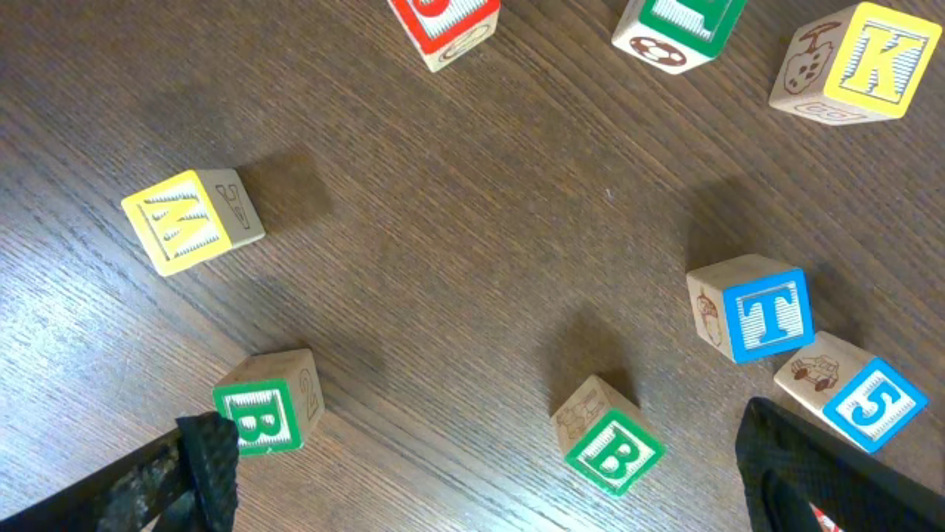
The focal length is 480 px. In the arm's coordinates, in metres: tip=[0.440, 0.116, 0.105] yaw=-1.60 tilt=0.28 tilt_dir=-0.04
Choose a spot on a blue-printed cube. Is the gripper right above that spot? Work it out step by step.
Blue-printed cube: pixel (749, 300)
Spot straight below the gripper: (470, 298)
Error right in the image ≈ 0.103 m
Error up in the image ≈ 0.008 m
Image right, in the arm's axes = (cos(yaw), sin(yaw)) = (cos(-1.60), sin(-1.60)) = (-0.029, -1.000)
Image up, in the arm's axes = (-sin(yaw), cos(yaw)) = (1.000, -0.029)
Move = error right · image right + error up · image up = 0.103 · (-0.029, -1.000) + 0.008 · (1.000, -0.029) = (0.005, -0.103) m
Target = tip + move = (0.440, 0.116) + (0.005, -0.103) = (0.445, 0.013) m
Length of the move = √(0.005² + (-0.103)²) = 0.103 m
Lined up (within 0.02 m)? 0.103 ≥ 0.02, so no
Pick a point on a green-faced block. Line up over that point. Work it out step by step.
Green-faced block: pixel (612, 449)
Spot straight below the gripper: (470, 298)
Error right in the image ≈ 0.057 m
Error up in the image ≈ -0.053 m
Image right, in the arm's axes = (cos(yaw), sin(yaw)) = (cos(-1.60), sin(-1.60)) = (-0.029, -1.000)
Image up, in the arm's axes = (-sin(yaw), cos(yaw)) = (1.000, -0.029)
Move = error right · image right + error up · image up = 0.057 · (-0.029, -1.000) + (-0.053) · (1.000, -0.029) = (-0.055, -0.055) m
Target = tip + move = (0.440, 0.116) + (-0.055, -0.055) = (0.385, 0.061) m
Length of the move = √((-0.055)² + (-0.055)²) = 0.078 m
Already lined up (within 0.02 m)? 0.078 ≥ 0.02, so no
